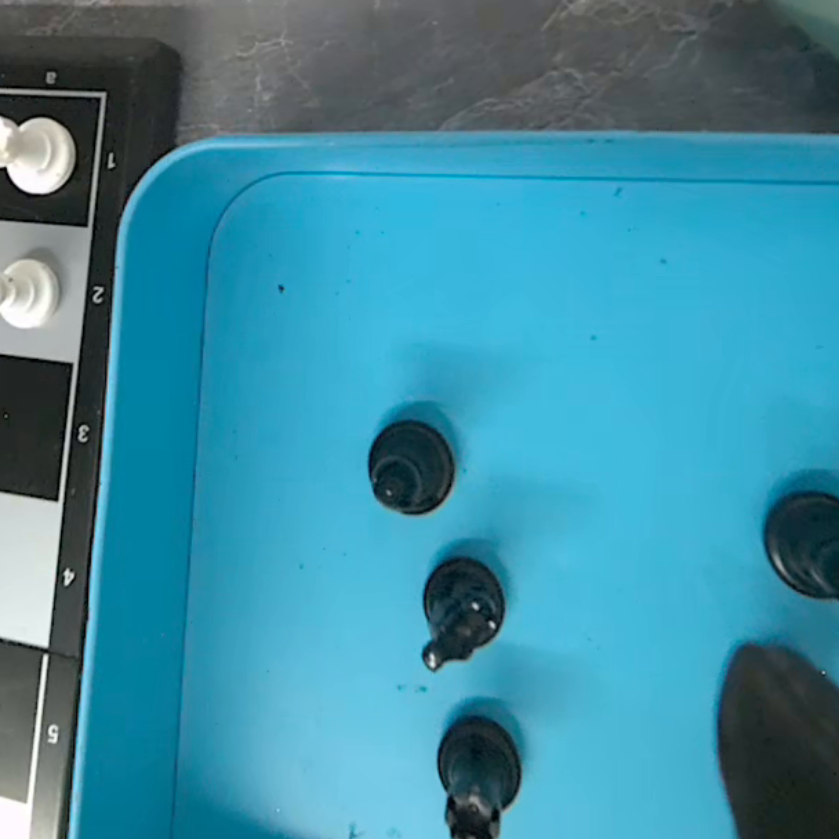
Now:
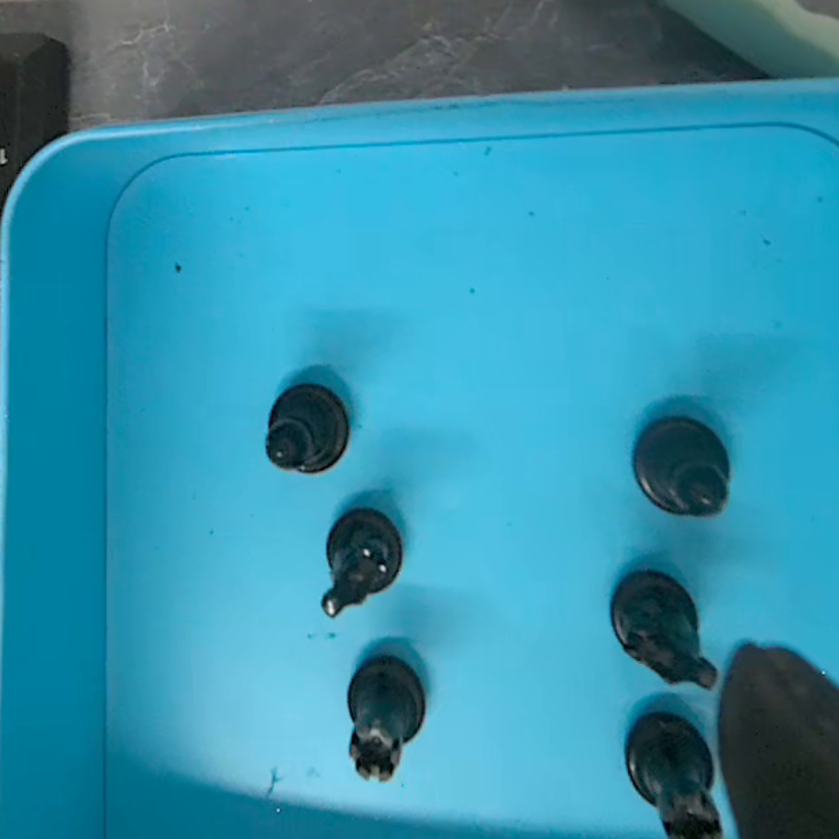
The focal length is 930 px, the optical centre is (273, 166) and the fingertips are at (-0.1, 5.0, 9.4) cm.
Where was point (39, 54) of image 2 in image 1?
[152, 60]
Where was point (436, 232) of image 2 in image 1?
[558, 272]
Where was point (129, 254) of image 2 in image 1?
[231, 270]
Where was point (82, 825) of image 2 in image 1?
out of view
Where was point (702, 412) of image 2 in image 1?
out of view
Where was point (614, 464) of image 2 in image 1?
[741, 536]
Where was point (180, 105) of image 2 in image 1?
[292, 121]
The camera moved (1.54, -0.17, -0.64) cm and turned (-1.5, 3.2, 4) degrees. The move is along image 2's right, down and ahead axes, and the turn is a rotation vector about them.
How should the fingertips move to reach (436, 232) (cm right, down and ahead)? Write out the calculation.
In image 1: (558, 272)
Lens distortion: small
Without the rotation = (558, 272) rotated by (1.5, -3.2, -4) degrees = (507, 228)
Parallax in x = 507 - 436 = 71 px
Pixels from centre = 507 - 273 = 234 px
Depth = (focal length * move right - pixels from centre * move ahead) / parallax = (930 * 1.54 - 234 * (-0.64)) / 71 = (1432.2 - (-149.76)) / 71 = 1581.96 / 71 = 22.3 cm
Right of the camera = (x - centre x) * depth / focal length = (436 - 273) * 22.3 / 930 = 3.9 cm
Down from the camera = (y - centre y) * depth / focal length = (232 - 166) * 22.3 / 930 = 1.6 cm
From the fingertips = (right, down, depth) - fingertips = (3.9, 1.6, 22.3) - (-0.1, 5.0, 9.4) = (4.0, -3.4, 12.9) cm
Would the fingertips close on that exact spot? no
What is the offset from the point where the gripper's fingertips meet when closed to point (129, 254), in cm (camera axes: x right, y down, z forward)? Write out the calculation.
In image 1: (231, 270)
Lens distortion: small
Without the rotation = (231, 270) rotated by (1.5, -3.2, -4) degrees = (186, 250)
Parallax in x = 186 - 129 = 57 px
Pixels from centre = 186 - 273 = -87 px
Depth = (focal length * move right - pixels from centre * move ahead) / parallax = (930 * 1.54 - (-87) * (-0.64)) / 57 = (1432.2 - 55.68) / 57 = 1376.52 / 57 = 24.1 cm
Right of the camera ~ -3.7 cm
Down from the camera ~ 2.1 cm
From the fingertips = (right, down, depth) - fingertips = (-3.7, 2.1, 24.1) - (-0.1, 5.0, 9.4) = (-3.6, -2.9, 14.7) cm
Would the fingertips close on that exact spot? no
